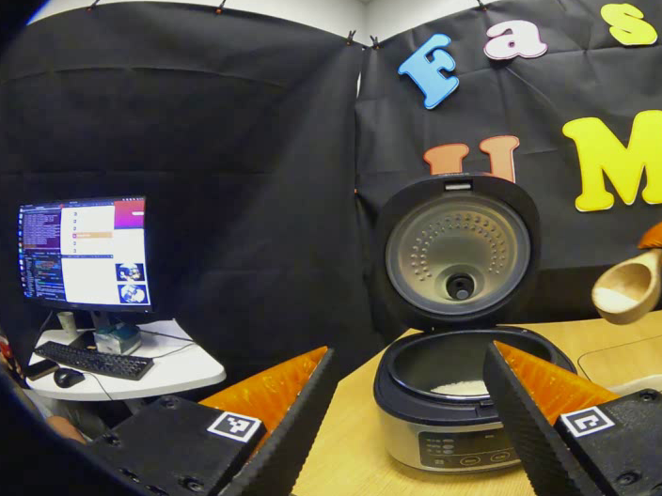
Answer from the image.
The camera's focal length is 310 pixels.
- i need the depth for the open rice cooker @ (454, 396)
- Somewhere near 22 cm.
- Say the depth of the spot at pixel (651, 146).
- 36 cm from the camera.
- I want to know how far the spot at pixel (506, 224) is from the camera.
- 31 cm.
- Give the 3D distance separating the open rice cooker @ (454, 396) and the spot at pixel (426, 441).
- Close to 6 cm.
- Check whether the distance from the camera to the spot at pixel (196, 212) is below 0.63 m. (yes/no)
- No
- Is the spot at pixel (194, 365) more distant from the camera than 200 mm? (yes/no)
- Yes
